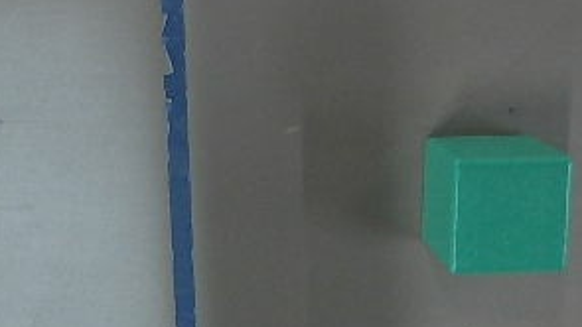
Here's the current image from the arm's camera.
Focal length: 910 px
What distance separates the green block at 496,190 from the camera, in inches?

15.1

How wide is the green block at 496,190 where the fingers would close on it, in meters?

0.062

